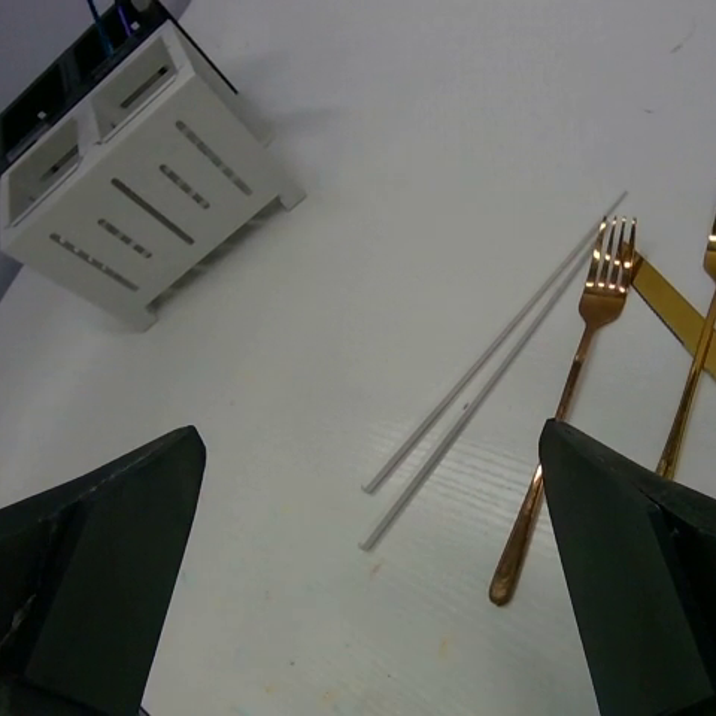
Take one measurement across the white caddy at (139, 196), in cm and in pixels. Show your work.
Actual size ≈ 14.6 cm
Endpoints: (69, 112), (194, 262)
Size in the image = √((194 - 69)² + (262 - 112)²) = 195 px
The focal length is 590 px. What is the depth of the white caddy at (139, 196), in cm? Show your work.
Distance = focal length · actual size / size in the image = 590 · 14.6 / 195 = 44.2 cm
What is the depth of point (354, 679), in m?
0.30
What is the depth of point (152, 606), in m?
0.12
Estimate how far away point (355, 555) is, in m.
0.33
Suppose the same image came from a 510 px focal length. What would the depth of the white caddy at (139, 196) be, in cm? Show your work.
Distance = focal length · actual size / size in the image = 510 · 14.6 / 195 = 38.2 cm
